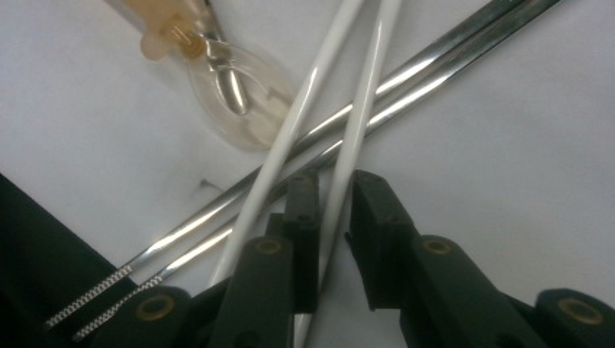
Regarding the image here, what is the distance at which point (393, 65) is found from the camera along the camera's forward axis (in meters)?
0.114

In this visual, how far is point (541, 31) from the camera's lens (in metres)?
0.110

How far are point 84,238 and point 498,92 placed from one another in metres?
0.161

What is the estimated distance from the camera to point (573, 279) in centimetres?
10.5

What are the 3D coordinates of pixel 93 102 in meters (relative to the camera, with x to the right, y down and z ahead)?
(-0.083, -0.028, 0.122)

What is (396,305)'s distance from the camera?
0.233 feet

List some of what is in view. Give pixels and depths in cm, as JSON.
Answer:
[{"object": "tan handle", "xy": [174, 21], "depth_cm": 10.6}]

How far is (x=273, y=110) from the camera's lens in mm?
115

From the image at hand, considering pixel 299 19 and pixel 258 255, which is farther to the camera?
pixel 299 19

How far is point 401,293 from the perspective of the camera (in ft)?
0.229

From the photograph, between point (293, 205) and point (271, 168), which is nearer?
point (293, 205)

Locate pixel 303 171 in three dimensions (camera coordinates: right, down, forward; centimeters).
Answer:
(-0.1, -0.1, 10.8)

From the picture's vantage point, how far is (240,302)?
2.02 inches

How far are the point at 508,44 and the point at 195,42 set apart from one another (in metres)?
0.110

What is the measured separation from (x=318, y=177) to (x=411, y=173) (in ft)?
0.113

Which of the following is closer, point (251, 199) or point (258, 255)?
point (258, 255)

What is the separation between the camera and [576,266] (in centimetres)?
10.5

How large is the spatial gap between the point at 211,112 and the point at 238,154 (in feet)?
0.058
